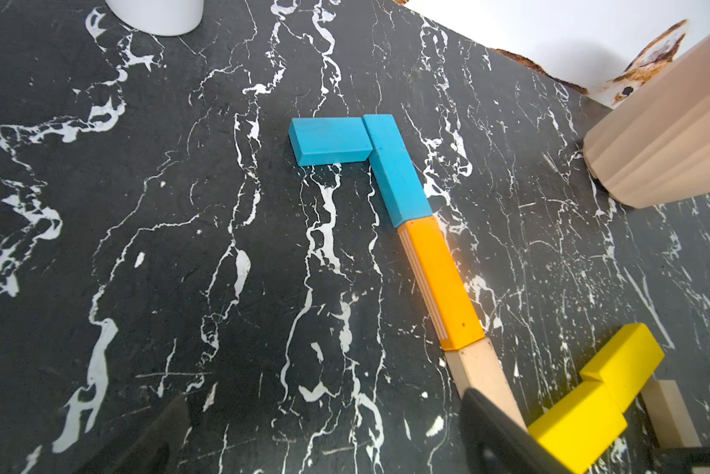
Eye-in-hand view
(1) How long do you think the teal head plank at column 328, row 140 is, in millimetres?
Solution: 61
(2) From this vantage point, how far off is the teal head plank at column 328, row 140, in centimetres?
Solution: 20.8
